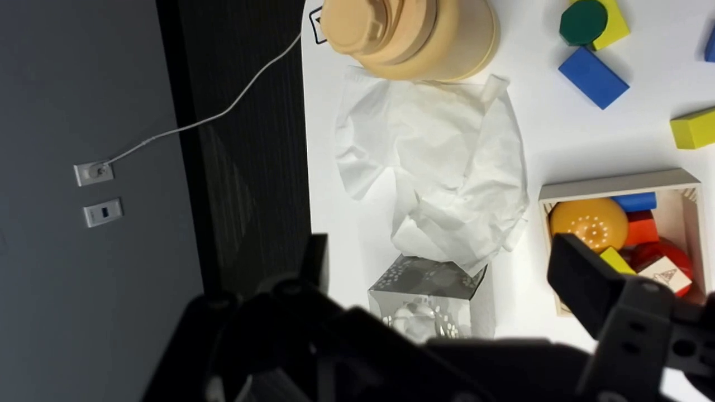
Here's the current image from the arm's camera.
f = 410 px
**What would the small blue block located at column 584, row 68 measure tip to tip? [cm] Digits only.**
6.1

